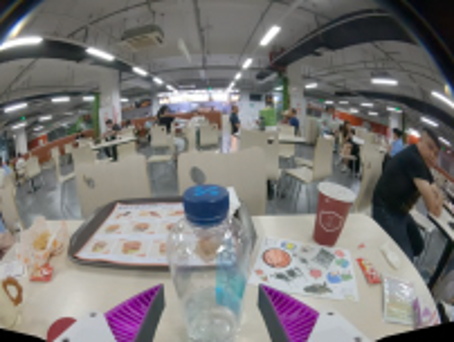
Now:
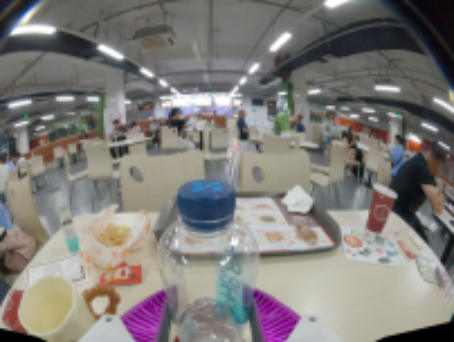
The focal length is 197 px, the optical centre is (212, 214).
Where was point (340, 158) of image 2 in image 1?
[327, 152]
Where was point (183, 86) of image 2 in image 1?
[179, 83]
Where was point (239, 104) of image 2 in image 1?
[237, 99]
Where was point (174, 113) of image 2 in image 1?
[163, 111]
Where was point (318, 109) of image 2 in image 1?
[317, 103]
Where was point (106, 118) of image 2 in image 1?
[102, 117]
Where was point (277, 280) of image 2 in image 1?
hidden
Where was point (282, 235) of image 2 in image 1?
[178, 246]
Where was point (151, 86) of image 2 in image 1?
[147, 84]
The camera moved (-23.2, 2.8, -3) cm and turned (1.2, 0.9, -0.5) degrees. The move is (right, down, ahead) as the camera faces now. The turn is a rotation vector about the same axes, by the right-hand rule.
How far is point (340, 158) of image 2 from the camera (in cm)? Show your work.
In image 1: (327, 152)
Lens distortion: too large to triangulate
Estimated depth ≈ 162.4 cm
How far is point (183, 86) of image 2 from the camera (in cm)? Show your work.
In image 1: (179, 83)
Lens distortion: too large to triangulate
Estimated depth ≈ 646.3 cm
